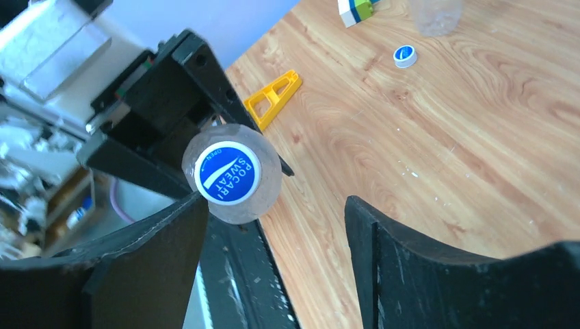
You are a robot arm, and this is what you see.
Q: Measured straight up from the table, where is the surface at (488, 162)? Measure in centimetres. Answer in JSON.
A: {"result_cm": 0.0}
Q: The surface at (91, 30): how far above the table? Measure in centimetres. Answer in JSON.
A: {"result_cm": 31.7}
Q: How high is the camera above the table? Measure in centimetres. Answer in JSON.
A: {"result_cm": 33.6}
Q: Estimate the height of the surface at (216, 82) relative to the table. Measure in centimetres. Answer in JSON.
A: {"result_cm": 24.5}
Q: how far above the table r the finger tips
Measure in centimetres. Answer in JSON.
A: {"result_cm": 22.4}
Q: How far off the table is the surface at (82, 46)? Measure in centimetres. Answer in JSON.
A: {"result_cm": 31.6}
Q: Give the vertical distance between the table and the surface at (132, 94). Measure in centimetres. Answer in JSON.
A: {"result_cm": 27.9}
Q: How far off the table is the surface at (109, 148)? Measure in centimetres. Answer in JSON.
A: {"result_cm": 27.5}
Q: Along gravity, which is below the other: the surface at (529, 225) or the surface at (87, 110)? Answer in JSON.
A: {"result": "surface at (529, 225)"}
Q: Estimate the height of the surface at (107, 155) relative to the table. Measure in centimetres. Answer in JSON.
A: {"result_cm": 27.3}
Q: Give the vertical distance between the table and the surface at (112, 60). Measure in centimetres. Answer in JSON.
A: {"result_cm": 29.7}
